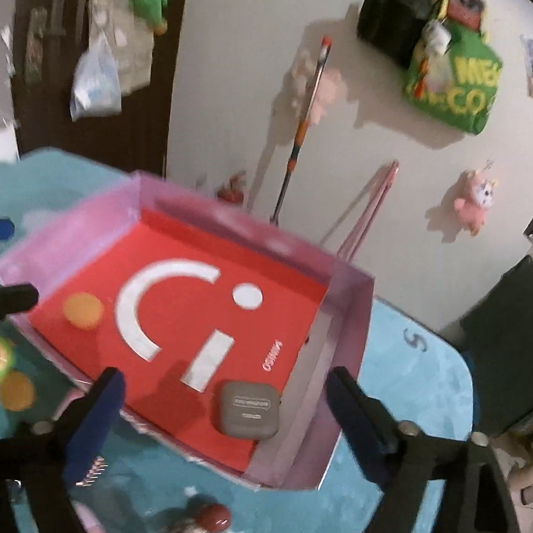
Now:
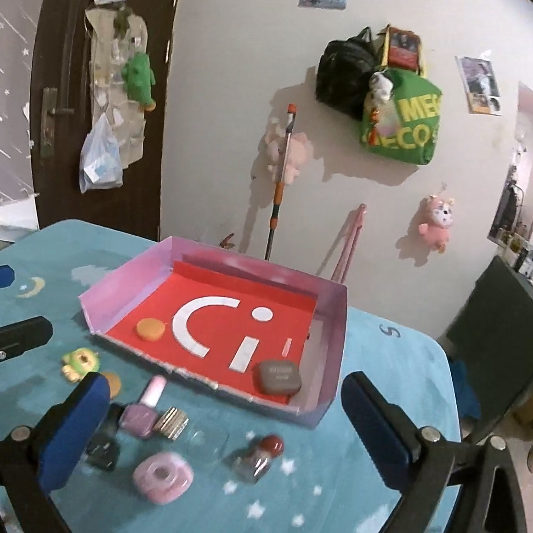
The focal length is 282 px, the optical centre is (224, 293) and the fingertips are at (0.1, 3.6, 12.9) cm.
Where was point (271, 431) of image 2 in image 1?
[219, 493]
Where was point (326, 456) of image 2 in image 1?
[289, 531]
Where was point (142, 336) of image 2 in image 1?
[71, 321]
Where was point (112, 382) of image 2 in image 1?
[23, 391]
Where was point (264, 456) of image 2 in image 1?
out of view
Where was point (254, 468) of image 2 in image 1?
out of view
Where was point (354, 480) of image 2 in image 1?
out of view
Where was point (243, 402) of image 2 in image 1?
[182, 457]
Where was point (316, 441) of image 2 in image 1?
[279, 512]
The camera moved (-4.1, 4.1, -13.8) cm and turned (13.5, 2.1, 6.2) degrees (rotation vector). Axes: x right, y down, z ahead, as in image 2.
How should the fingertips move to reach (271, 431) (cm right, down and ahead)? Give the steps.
Same point in image 1: (219, 493)
Lens distortion: too large to triangulate
Estimated depth ≈ 27.9 cm
Right of the camera ≈ 5.1 cm
Down from the camera ≈ 15.1 cm
From the fingertips = (right, down, depth) − fingertips = (5.1, 15.1, 27.9) − (0.1, 3.6, 12.9) = (5.0, 11.5, 15.0) cm
Between the fingers? no
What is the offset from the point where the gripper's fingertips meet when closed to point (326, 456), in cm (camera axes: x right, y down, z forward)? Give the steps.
Same point in image 1: (289, 531)
Lens distortion: too large to triangulate
Estimated depth ≈ 25.3 cm
Right of the camera ≈ 11.0 cm
Down from the camera ≈ 17.5 cm
From the fingertips = (right, down, depth) − fingertips = (11.0, 17.5, 25.3) − (0.1, 3.6, 12.9) = (10.9, 13.9, 12.4) cm
Between the fingers? no
